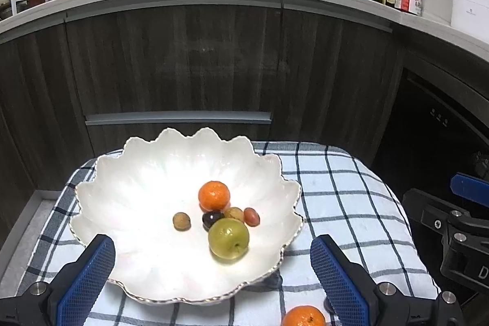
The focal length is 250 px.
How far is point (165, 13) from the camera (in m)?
0.532
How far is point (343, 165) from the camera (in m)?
0.429
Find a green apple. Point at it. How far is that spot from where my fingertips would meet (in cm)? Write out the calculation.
Where the fingertips would meet: at (212, 232), depth ≈ 13.1 cm
Green apple: at (227, 234), depth ≈ 26.7 cm
Ahead = object depth - fingertip depth = 26.7 - 13.1 = 13.6 cm
Right of the fingertips ≈ 1.7 cm
Down from the fingertips ≈ 3.9 cm
Straight-line distance = √(ahead² + right² + down²) = √(13.6² + 1.7² + 3.9²) = 14.2 cm
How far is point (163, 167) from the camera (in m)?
0.396
